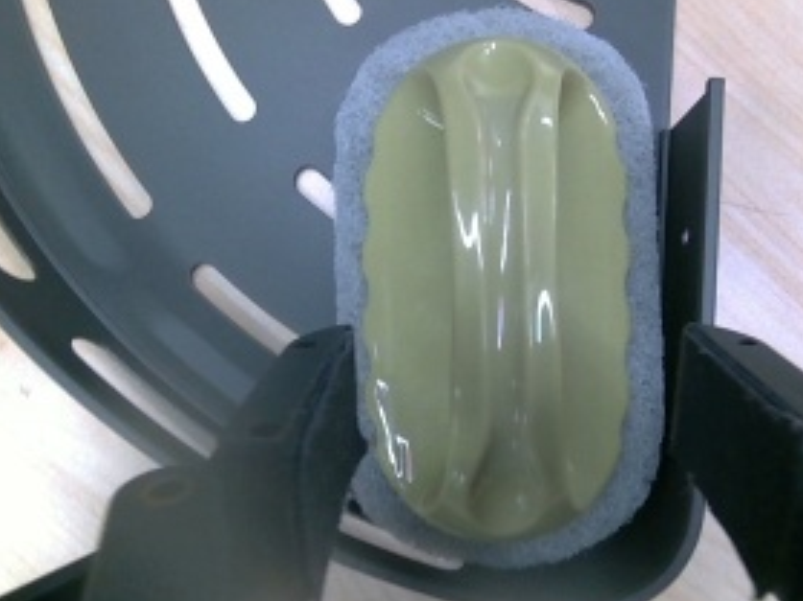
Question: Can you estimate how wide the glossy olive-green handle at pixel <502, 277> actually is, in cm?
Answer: Somewhere near 5.5 centimeters.

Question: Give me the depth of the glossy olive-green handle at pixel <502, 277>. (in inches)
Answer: Roughly 5.1 inches from the viewpoint.

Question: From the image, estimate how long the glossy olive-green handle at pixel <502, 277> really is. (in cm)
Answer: That's around 10.6 centimeters.

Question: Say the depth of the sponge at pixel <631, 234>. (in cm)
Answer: 14.4 centimeters from the camera.

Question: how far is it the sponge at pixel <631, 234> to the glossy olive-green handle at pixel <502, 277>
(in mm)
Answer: Roughly 36 millimeters.

